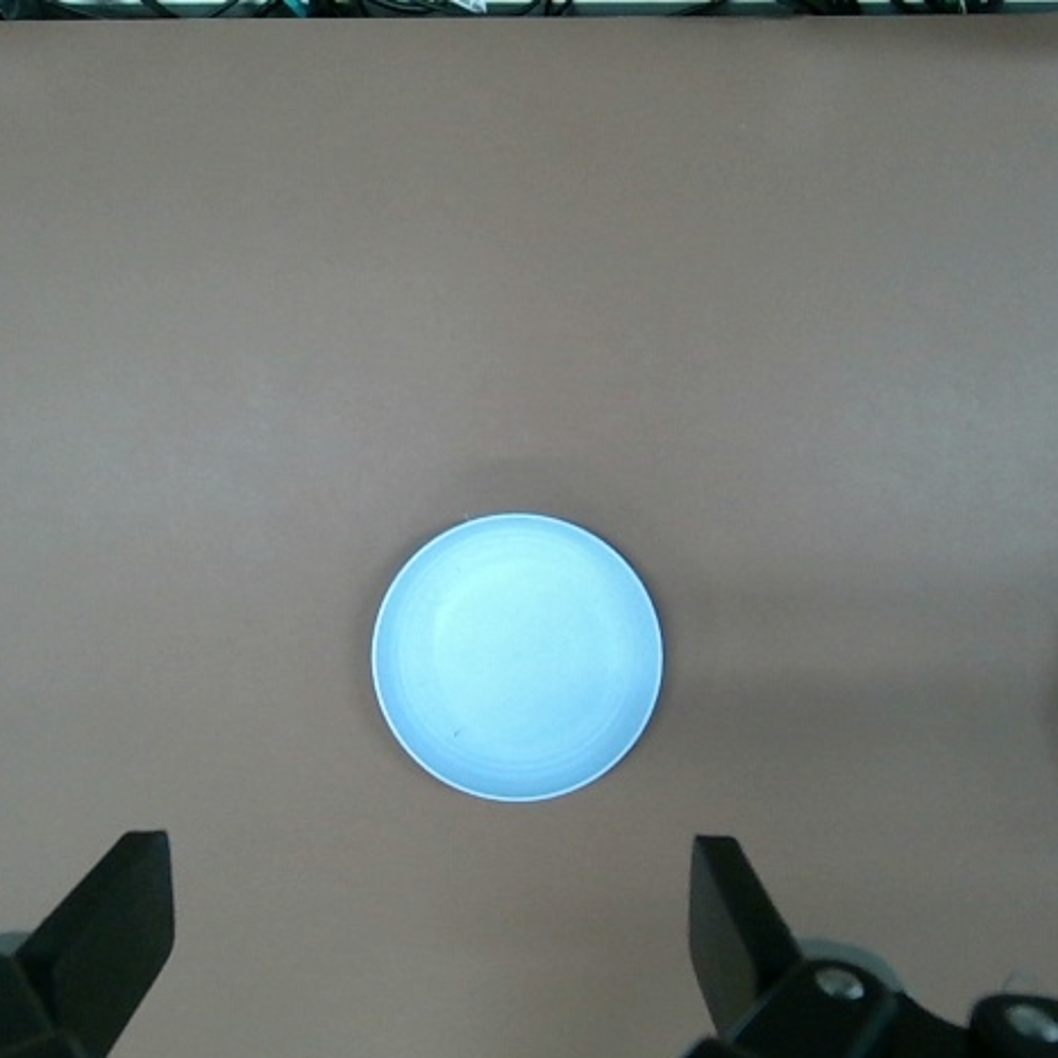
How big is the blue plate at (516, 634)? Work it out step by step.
Real size ~ 19.9 cm
Edge pixels: (373, 657), (661, 657)
Size in pixels = 661 - 373 = 288 px
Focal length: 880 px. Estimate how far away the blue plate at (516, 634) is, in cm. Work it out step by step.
Distance from the camera = focal length * real size / size in pixels = 880 * 19.9 / 288 = 60.8 cm
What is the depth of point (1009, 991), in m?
0.632
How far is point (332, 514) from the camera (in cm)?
62.5
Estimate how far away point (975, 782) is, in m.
0.626
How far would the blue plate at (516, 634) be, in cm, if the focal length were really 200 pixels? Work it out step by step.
Distance from the camera = focal length * real size / size in pixels = 200 * 19.9 / 288 = 13.8 cm
